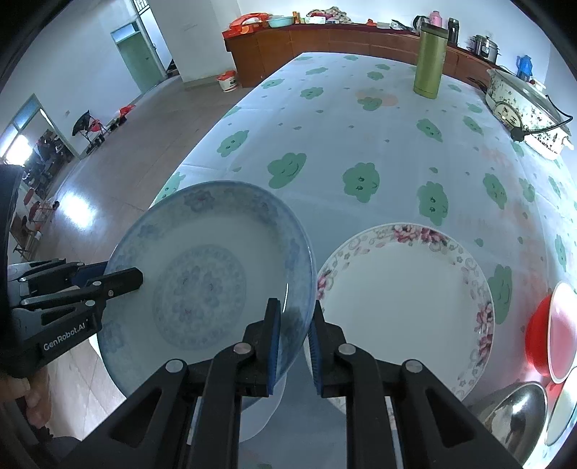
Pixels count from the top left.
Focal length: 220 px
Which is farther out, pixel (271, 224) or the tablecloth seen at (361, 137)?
The tablecloth seen at (361, 137)
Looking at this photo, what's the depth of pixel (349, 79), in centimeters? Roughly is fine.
39 cm
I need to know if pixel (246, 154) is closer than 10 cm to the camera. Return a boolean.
False
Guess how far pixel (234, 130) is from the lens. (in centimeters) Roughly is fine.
34 cm
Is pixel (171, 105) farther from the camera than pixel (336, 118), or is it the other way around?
Pixel (171, 105)
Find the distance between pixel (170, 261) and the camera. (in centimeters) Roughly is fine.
17 cm
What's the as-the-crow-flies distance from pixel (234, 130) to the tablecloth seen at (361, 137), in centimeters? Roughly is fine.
21 cm
